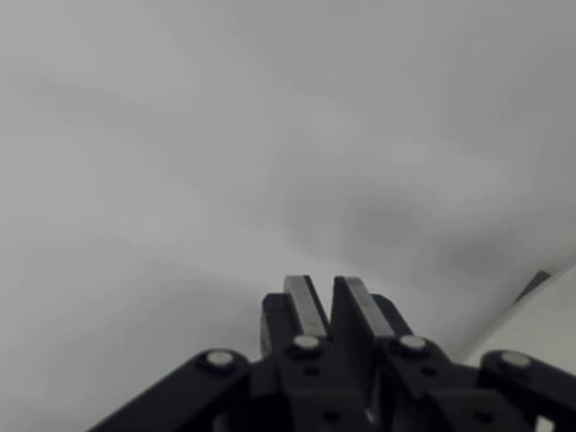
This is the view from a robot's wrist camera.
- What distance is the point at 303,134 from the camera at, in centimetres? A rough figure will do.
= 18
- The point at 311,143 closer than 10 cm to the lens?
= no
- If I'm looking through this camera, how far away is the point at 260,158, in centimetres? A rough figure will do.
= 18
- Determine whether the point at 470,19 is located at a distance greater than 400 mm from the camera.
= no
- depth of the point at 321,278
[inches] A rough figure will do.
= 7
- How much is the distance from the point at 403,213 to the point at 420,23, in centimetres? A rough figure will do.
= 5
